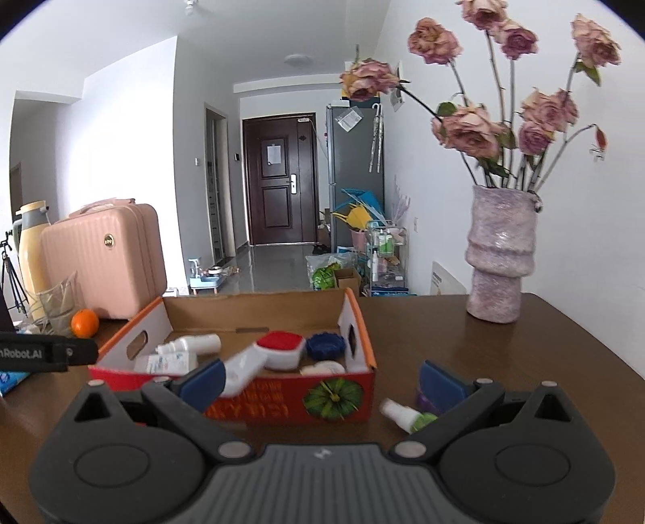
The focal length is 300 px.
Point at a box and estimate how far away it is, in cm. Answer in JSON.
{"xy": [346, 279], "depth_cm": 229.5}
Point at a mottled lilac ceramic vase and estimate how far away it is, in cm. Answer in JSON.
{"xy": [500, 252], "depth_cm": 43.7}
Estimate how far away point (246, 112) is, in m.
4.114
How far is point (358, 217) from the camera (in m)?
2.605
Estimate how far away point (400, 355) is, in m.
0.419
